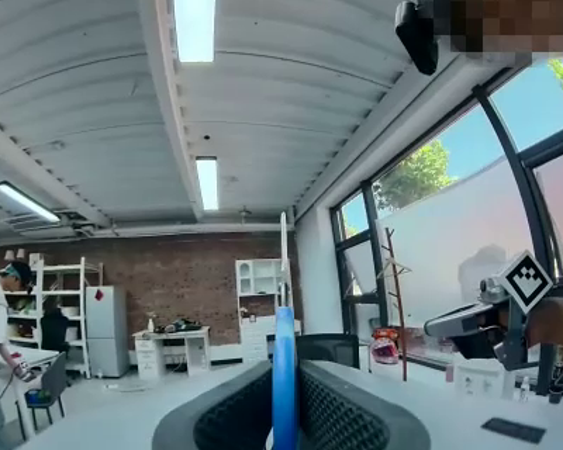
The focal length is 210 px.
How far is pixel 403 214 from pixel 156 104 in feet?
10.189

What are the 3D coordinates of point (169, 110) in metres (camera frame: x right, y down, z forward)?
(-1.012, -1.079, 1.760)

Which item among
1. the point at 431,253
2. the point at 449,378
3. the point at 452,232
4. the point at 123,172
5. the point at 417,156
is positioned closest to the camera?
the point at 449,378

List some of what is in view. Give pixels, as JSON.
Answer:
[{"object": "blue handle", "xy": [283, 387]}]

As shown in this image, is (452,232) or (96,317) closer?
(452,232)

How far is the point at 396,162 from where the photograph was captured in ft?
8.562

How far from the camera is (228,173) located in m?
3.398

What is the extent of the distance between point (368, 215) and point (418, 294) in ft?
4.514

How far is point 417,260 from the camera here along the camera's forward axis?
2.263 metres

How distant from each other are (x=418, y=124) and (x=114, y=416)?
197.95 inches

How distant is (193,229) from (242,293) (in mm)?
1735

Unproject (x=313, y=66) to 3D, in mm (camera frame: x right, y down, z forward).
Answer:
(279, -1477, 1776)

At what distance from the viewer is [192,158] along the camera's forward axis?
9.368 ft

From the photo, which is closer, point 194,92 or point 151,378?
point 194,92

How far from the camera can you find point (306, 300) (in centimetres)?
458.3

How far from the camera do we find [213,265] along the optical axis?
15.175 ft

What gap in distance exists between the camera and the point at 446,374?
133.4 cm

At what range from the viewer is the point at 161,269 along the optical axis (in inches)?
169.62
